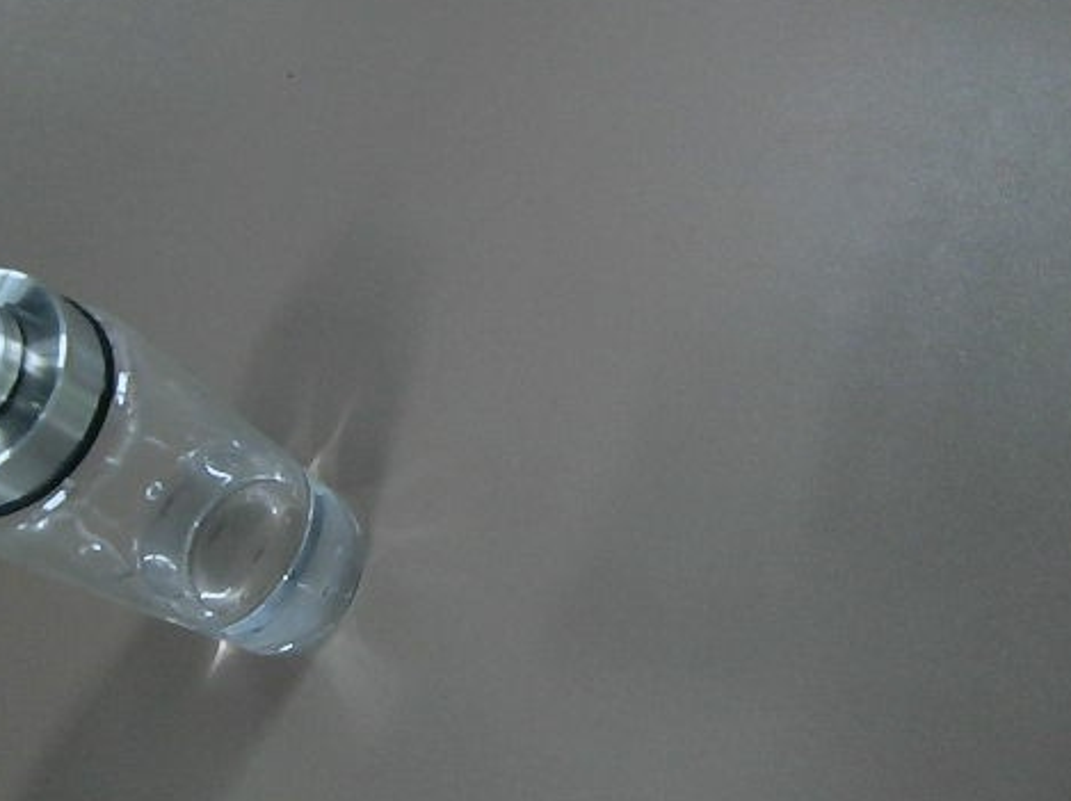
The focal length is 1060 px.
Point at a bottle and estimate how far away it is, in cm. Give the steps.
Pixel: (51, 441)
Edges: (7, 557), (121, 323)
Size in pixels = √((121 − 7)² + (557 − 323)²) = 260 px
Real size ≈ 5.8 cm
Distance = focal length × real size ÷ size in pixels = 1060 × 5.8 ÷ 260 = 23.6 cm
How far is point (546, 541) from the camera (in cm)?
35.1
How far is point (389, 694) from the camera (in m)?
0.342
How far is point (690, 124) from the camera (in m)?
0.404
